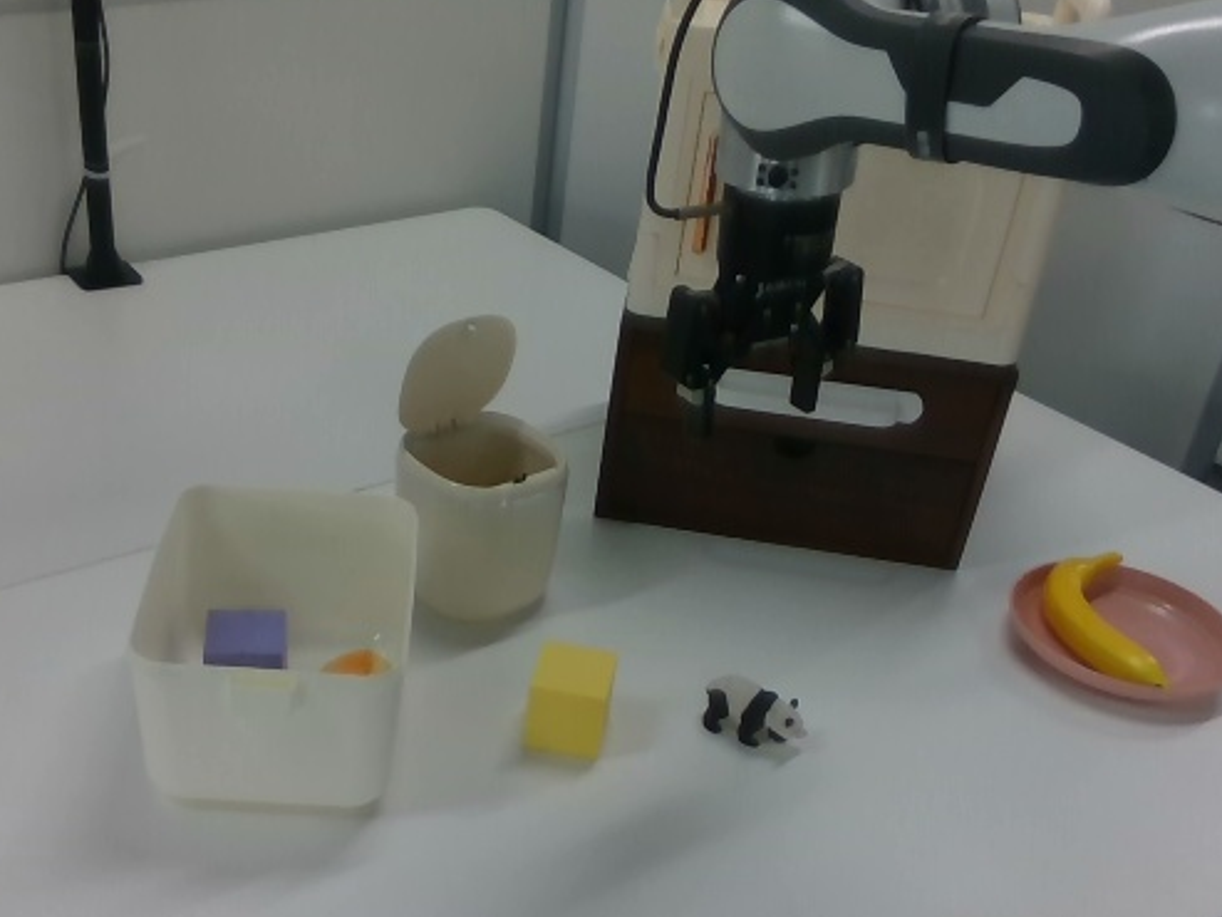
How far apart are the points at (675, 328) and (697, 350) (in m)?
0.021
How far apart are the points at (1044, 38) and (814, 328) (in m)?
0.341
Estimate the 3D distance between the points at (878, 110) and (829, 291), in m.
0.286
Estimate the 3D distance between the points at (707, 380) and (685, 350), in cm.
3.1
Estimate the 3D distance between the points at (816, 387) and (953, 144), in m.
0.338
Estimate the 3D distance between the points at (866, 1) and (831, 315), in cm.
31.8
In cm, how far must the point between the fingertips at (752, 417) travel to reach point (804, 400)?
4.3
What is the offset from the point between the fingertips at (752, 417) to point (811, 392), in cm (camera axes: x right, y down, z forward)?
4.2, -1.8, 0.4
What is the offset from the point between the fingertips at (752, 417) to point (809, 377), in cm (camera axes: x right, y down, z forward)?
4.0, -2.8, 0.2
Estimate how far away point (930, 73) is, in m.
0.708
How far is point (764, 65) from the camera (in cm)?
76.5
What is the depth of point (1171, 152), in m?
0.657
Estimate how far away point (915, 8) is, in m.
0.773
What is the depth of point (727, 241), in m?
0.961
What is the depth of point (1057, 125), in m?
0.674
